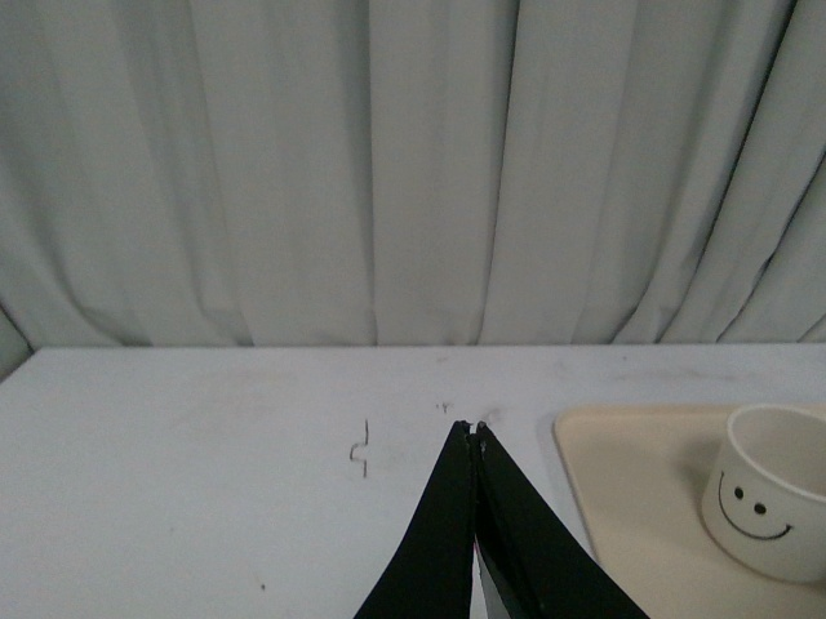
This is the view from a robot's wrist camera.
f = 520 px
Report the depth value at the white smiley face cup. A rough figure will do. 13 in
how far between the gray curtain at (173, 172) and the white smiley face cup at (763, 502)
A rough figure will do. 21 in
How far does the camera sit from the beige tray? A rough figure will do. 17 in
